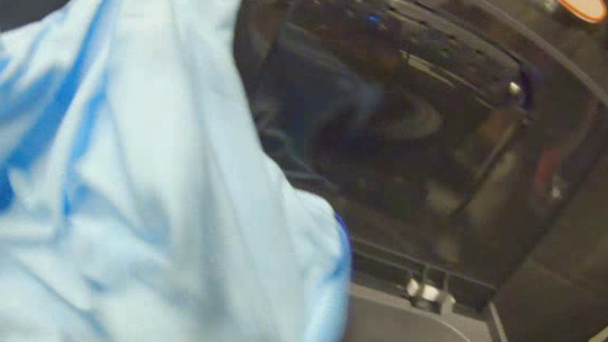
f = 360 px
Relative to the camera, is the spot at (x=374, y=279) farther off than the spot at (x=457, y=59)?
yep
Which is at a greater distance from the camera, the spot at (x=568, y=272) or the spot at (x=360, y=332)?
spot at (x=568, y=272)
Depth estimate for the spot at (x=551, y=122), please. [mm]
207
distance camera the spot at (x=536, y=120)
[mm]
208
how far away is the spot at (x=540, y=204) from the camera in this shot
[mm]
233
